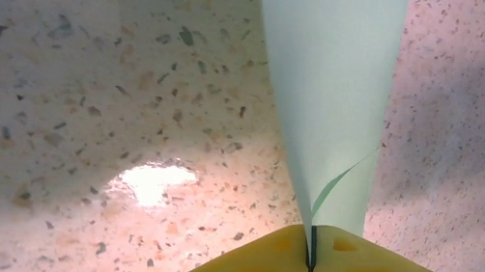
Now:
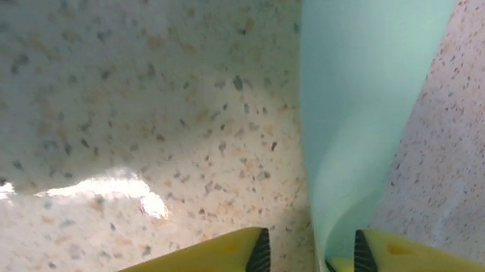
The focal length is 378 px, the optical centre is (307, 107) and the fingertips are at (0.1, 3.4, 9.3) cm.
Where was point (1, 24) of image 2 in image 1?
out of view
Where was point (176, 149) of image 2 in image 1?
[119, 124]
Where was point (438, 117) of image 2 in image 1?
[427, 67]
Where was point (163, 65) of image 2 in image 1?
[81, 15]
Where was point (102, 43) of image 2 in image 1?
out of view
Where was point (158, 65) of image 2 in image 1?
[76, 17]
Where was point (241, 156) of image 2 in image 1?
[203, 126]
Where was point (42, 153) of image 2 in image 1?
out of view
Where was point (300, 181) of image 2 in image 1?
[279, 150]
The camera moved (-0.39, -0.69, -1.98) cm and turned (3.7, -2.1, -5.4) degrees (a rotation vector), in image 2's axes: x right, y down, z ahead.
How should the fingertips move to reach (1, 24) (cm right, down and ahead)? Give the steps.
Match in image 1: out of view, so can't triangulate
Depth ≈ 7.8 cm
Right of the camera = (x - centre x) · depth / focal length = (1 - 307) · 7.8 / 378 = -6.3 cm
Down from the camera = (y - centre y) · depth / focal length = (24 - 107) · 7.8 / 378 = -1.7 cm
From the fingertips = (right, down, depth) - fingertips = (-6.3, -1.7, 7.8) - (0.1, 3.4, 9.3) = (-6.4, -5.1, -1.5) cm
Between the fingers? no
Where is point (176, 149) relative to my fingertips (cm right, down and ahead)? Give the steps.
Match in image 1: (119, 124)
Lens distortion: small
Without the rotation = (119, 124) rotated by (-3.7, 2.1, 5.4) degrees = (133, 131)
Shift in x = 133 - 176 = -43 px
Pixels from centre = 133 - 307 = -174 px
Depth = (focal length · move right - pixels from centre · move ahead) / shift = (378 · (-0.39) - (-174) · (-1.98)) / (-43) = (-147.42 - 344.52) / (-43) = -491.94 / (-43) = 11.4 cm
Right of the camera = (x - centre x) · depth / focal length = (176 - 307) · 11.4 / 378 = -4.0 cm
Down from the camera = (y - centre y) · depth / focal length = (149 - 107) · 11.4 / 378 = 1.3 cm
From the fingertips = (right, down, depth) - fingertips = (-4.0, 1.3, 11.4) - (0.1, 3.4, 9.3) = (-4.1, -2.1, 2.1) cm
Between the fingers? no
